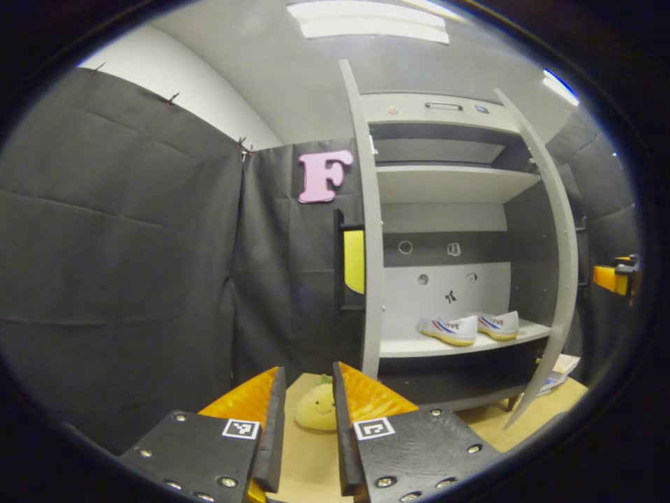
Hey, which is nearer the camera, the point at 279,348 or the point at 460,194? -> The point at 460,194
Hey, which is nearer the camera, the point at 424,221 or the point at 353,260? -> The point at 424,221
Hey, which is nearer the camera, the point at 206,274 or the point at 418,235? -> The point at 418,235
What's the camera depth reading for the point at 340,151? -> 1.148 metres
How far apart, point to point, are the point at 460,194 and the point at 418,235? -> 0.222 metres
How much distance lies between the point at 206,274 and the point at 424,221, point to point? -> 0.935 metres
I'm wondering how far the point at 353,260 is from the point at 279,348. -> 0.644 metres
